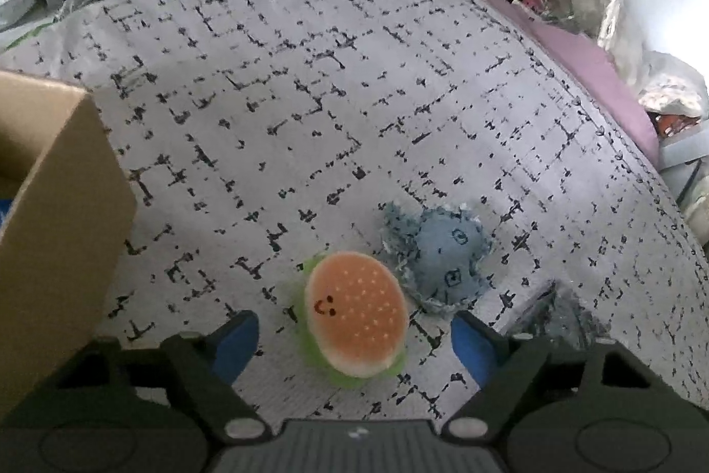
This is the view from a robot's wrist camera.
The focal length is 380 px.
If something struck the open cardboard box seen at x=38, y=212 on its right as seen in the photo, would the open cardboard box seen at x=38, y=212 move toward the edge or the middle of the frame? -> the edge
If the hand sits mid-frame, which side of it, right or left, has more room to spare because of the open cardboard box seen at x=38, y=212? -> right
